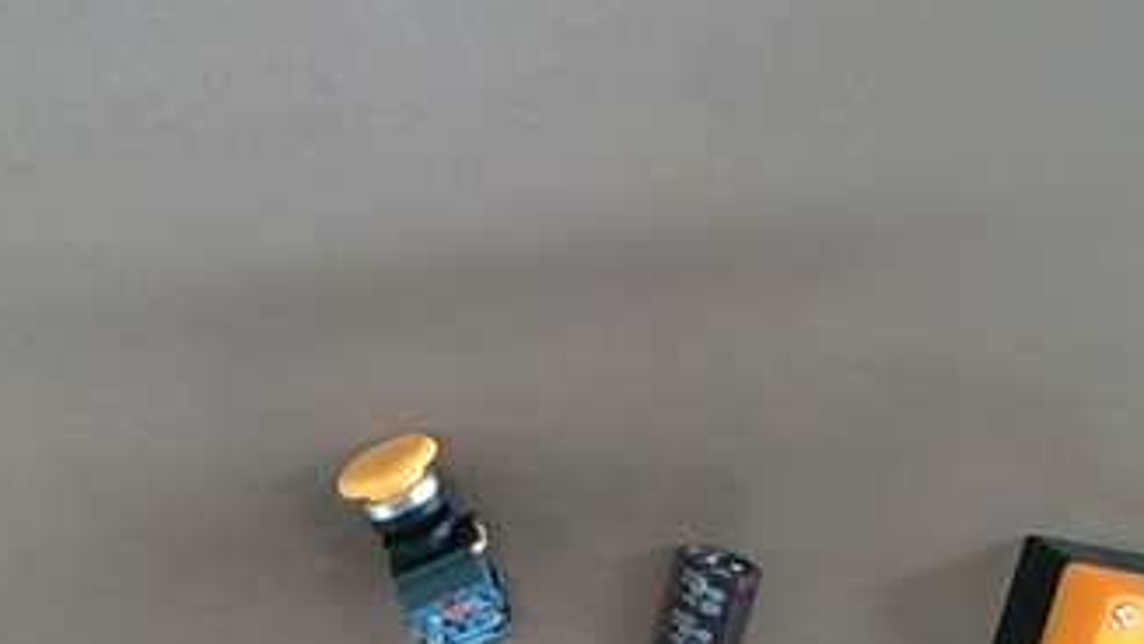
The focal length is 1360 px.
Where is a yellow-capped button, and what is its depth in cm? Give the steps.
Position in the image: (383, 470)
Edge pixels: (341, 495), (434, 448)
Apparent size = sqrt((434 - 341)**2 + (495 - 448)**2) = 104 px
Physical size ~ 3.7 cm
Depth = focal length * physical size / apparent size = 1360 * 3.7 / 104 = 48.4 cm
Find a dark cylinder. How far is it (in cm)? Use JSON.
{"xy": [708, 593], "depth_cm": 49.4}
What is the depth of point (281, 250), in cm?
49.1
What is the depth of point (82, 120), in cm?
48.0
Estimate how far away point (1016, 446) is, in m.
0.506
